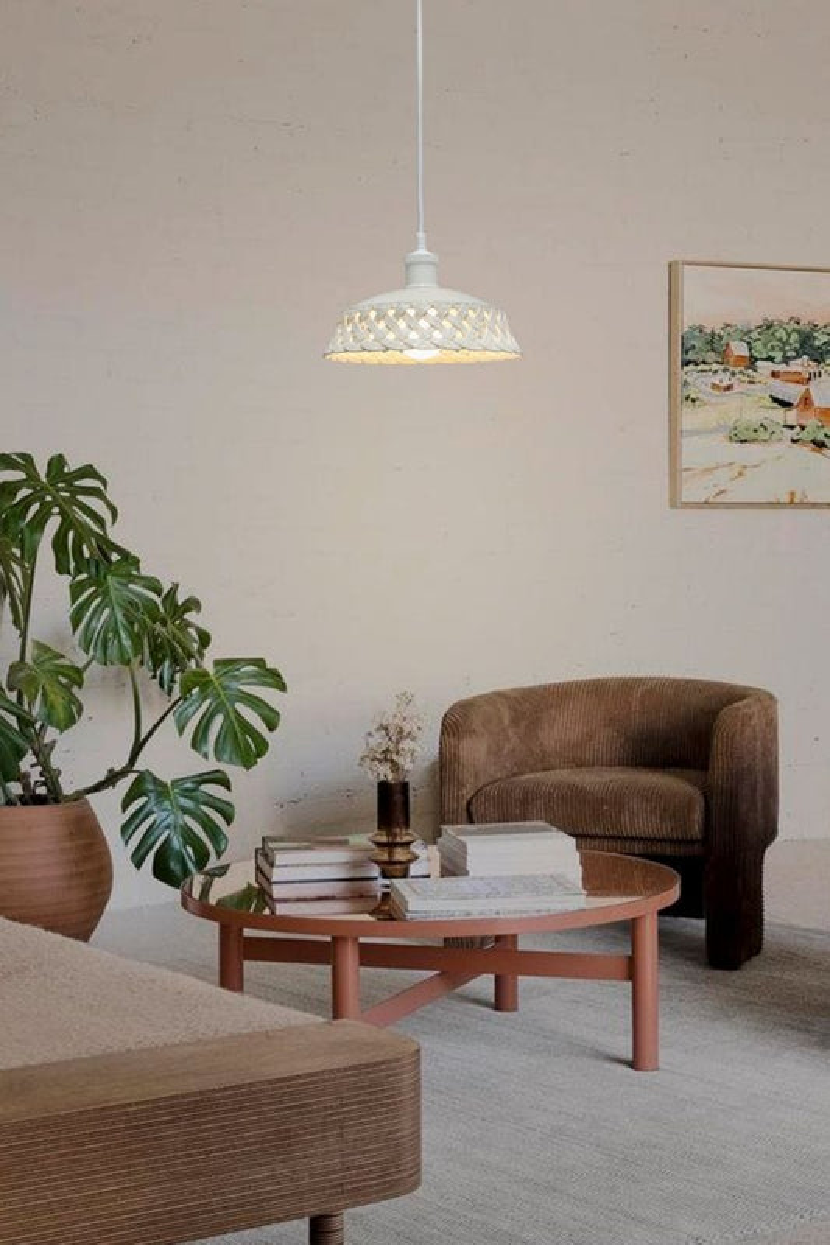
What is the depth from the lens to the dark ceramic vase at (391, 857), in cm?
397.3
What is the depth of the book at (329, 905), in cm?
373.0
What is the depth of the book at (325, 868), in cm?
386.1
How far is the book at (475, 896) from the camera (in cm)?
362.3
